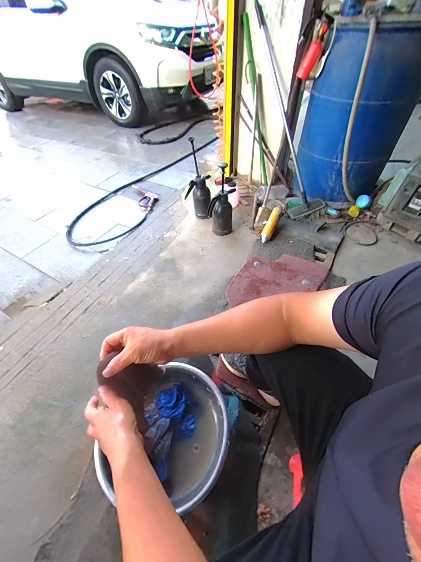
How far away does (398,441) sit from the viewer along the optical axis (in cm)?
22.9

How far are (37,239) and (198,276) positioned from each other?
1282mm

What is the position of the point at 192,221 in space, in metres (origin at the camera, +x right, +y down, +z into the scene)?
(-0.129, -0.423, 1.685)

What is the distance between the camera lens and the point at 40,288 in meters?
1.419

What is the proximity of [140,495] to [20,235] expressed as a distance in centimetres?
206.6

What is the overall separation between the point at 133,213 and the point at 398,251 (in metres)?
1.811

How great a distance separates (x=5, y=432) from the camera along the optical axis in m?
0.864

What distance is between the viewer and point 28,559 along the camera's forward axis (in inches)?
25.85

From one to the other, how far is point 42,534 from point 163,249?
49.96 inches

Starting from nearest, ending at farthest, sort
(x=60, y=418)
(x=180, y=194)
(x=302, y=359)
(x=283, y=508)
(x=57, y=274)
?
(x=302, y=359)
(x=283, y=508)
(x=60, y=418)
(x=57, y=274)
(x=180, y=194)

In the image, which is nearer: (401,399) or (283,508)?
(401,399)

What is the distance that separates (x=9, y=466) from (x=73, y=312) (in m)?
0.638

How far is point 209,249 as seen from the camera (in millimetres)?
1475

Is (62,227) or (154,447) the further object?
(62,227)

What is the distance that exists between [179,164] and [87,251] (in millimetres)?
1344

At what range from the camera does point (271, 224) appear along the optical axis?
4.839 feet

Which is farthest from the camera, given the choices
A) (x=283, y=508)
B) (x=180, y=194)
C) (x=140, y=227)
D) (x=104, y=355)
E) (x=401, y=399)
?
(x=180, y=194)

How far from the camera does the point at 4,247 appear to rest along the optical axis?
1.675 metres

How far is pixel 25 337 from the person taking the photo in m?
1.175

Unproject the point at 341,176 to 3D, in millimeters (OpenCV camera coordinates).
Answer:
(796, -634, 1438)

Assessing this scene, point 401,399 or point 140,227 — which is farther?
point 140,227

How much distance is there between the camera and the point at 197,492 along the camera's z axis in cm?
64.6

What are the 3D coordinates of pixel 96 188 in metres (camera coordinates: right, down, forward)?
(-1.045, -0.849, 2.164)
